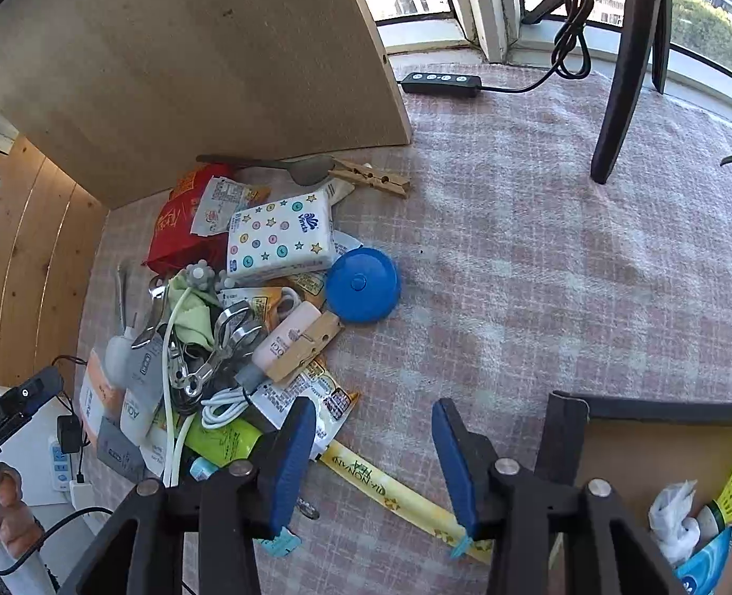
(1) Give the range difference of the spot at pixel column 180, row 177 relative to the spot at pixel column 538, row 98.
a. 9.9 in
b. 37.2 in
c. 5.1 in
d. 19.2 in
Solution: c.
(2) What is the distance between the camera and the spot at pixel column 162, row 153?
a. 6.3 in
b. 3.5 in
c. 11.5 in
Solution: c.
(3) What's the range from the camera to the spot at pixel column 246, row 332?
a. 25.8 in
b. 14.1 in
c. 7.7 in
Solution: c.
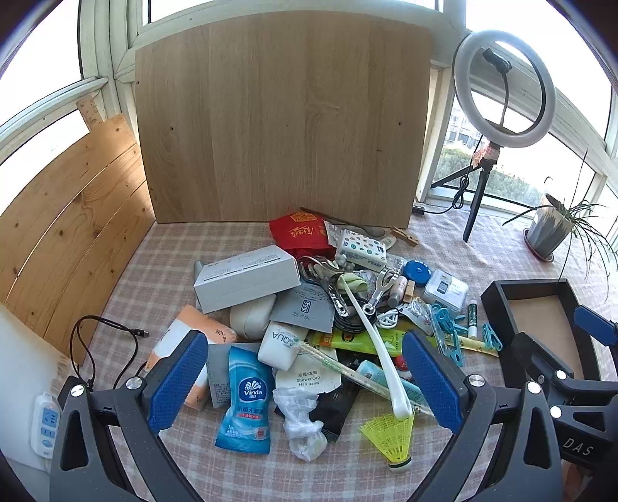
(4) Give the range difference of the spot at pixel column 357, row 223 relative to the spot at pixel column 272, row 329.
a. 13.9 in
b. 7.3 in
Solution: b.
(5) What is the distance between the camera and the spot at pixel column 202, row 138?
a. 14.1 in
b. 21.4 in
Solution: a.
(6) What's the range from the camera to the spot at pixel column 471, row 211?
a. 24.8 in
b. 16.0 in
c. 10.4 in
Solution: b.
